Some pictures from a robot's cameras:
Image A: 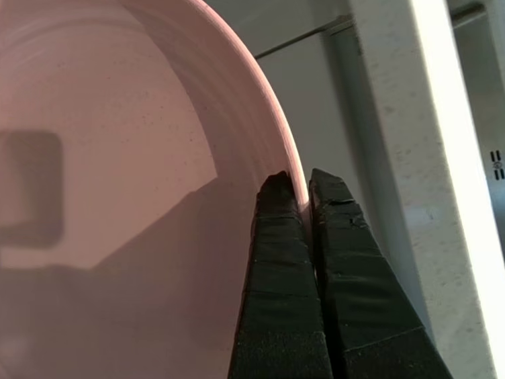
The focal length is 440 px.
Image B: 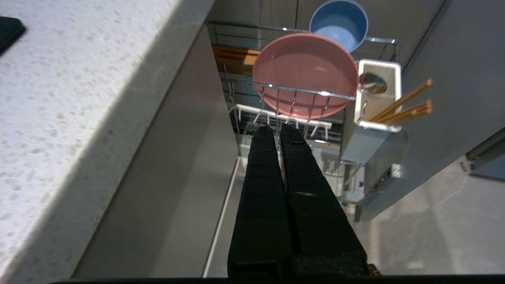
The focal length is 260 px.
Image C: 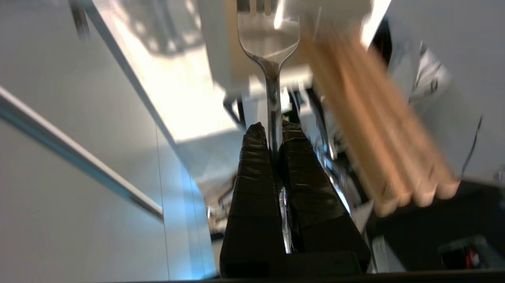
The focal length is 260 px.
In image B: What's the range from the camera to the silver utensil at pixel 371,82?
18.7 in

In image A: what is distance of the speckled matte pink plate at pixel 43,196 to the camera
7.0 in

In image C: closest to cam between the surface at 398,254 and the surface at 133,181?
The surface at 398,254

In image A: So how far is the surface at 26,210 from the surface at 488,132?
29.7 in

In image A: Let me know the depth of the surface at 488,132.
29.1 in

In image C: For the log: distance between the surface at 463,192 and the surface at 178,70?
30.8 in

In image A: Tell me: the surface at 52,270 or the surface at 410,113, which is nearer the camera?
The surface at 52,270

